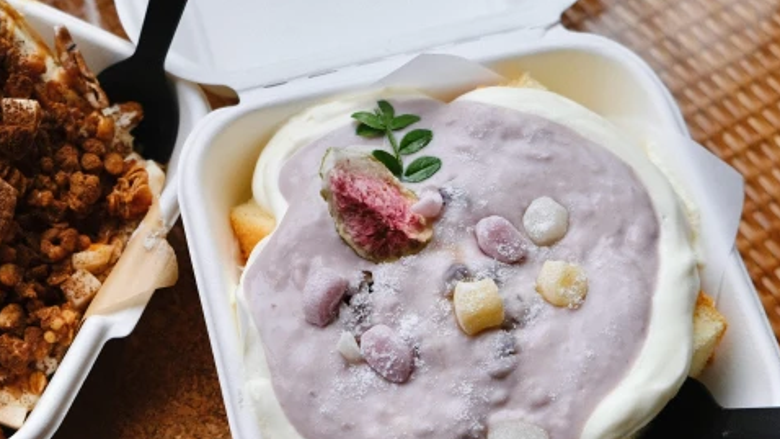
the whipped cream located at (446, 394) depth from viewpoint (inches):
15.7
